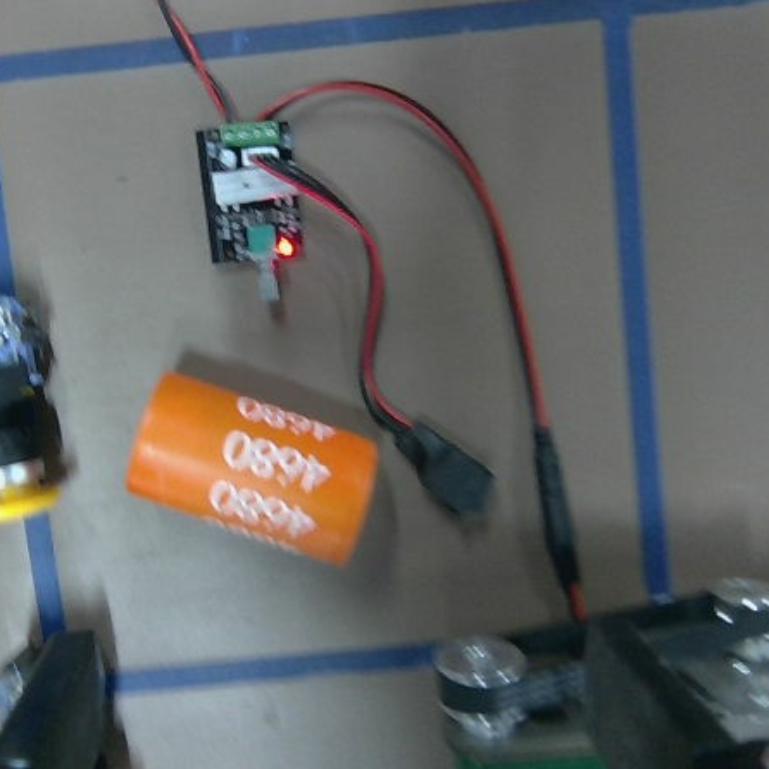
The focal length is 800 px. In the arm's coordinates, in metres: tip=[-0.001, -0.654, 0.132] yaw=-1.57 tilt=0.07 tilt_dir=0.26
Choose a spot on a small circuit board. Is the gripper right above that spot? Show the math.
Small circuit board: at (245, 199)
Where the gripper would land: (317, 515)
Gap right in the image: about -0.024 m
Gap up in the image: about 0.110 m
Image right, in the arm's axes = (cos(yaw), sin(yaw)) = (cos(-1.57), sin(-1.57)) = (0.001, -1.000)
Image up, in the arm's axes = (-sin(yaw), cos(yaw)) = (1.000, 0.001)
Move = gap right * image right + gap up * image up = -0.024 * (0.001, -1.000) + 0.110 * (1.000, 0.001) = (0.110, 0.024) m
New position = tip + move = (-0.001, -0.654) + (0.110, 0.024) = (0.109, -0.630) m
Length of the move = sqrt(0.110^2 + 0.024^2) = 0.113 m
Lined up (within 0.02 m)? 0.113 >= 0.02, so no
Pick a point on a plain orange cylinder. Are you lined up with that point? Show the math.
Plain orange cylinder: at (280, 476)
Where the gripper would land: (317, 515)
Gap right in the image: about -0.013 m
Gap up in the image: about 0.013 m
Image right, in the arm's axes = (cos(yaw), sin(yaw)) = (cos(-1.57), sin(-1.57)) = (0.001, -1.000)
Image up, in the arm's axes = (-sin(yaw), cos(yaw)) = (1.000, 0.001)
Move = gap right * image right + gap up * image up = -0.013 * (0.001, -1.000) + 0.013 * (1.000, 0.001) = (0.013, 0.013) m
New position = tip + move = (-0.001, -0.654) + (0.013, 0.013) = (0.012, -0.641) m
Length of the move = sqrt(0.013^2 + 0.013^2) = 0.018 m
Lined up (within 0.02 m)? 0.018 < 0.02, so yes
